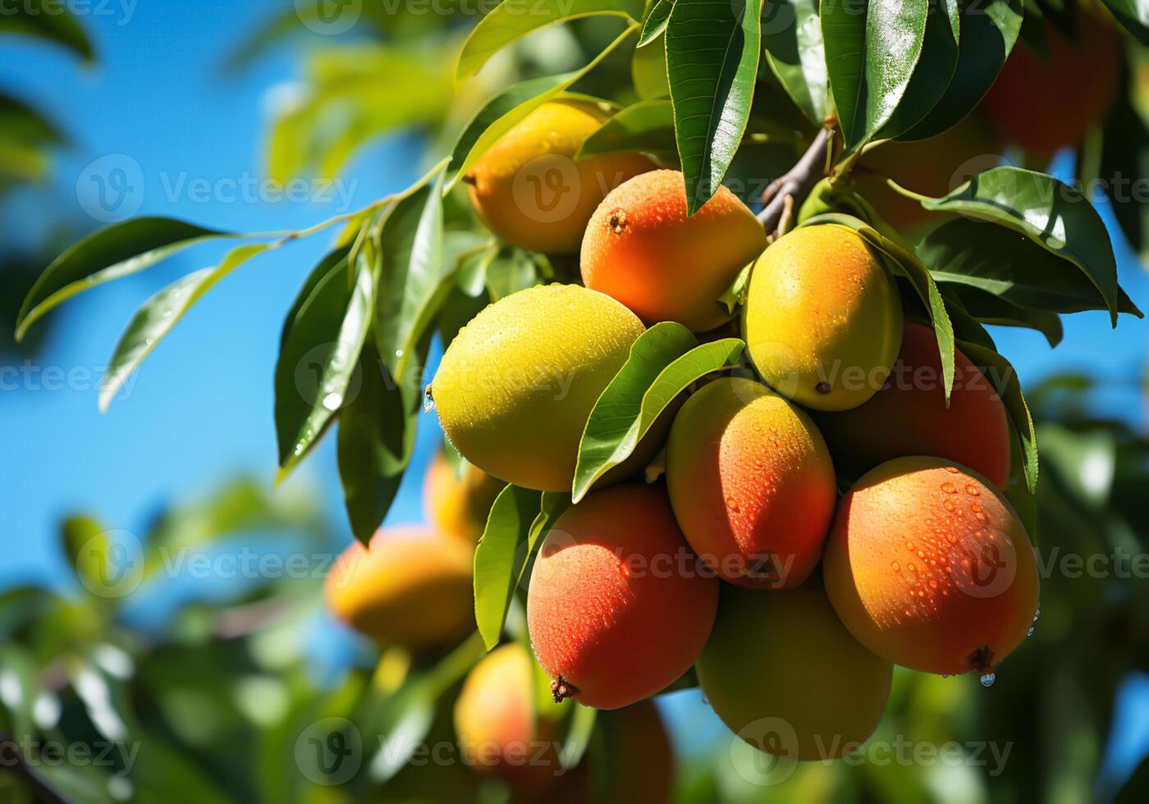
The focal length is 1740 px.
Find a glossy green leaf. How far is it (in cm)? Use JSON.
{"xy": [321, 358], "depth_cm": 86.4}
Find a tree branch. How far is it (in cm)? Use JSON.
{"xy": [793, 185], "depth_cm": 81.2}
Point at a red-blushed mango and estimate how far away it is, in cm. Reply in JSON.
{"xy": [618, 599], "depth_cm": 71.8}
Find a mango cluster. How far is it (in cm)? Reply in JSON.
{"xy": [752, 464], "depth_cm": 70.7}
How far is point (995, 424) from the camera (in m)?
0.749
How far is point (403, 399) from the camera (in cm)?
87.9
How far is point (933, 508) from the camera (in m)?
0.702
